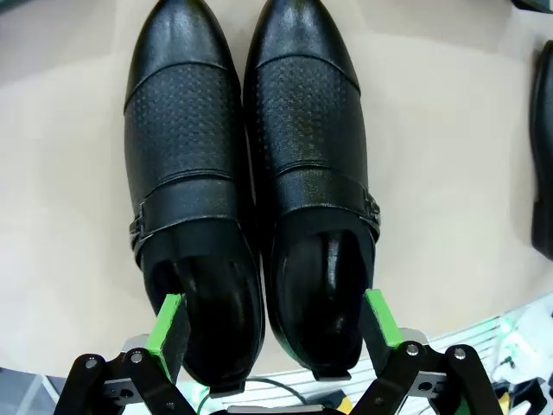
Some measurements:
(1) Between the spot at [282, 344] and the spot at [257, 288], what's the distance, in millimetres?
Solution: Roughly 60 mm.
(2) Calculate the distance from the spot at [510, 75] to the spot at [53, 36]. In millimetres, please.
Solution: I get 445 mm.
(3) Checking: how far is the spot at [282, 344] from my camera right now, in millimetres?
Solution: It's roughly 197 mm from the lens.
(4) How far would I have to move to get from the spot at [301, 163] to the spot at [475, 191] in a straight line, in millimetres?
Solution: My estimate is 217 mm.
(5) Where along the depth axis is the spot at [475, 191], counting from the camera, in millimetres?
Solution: Approximately 274 mm.
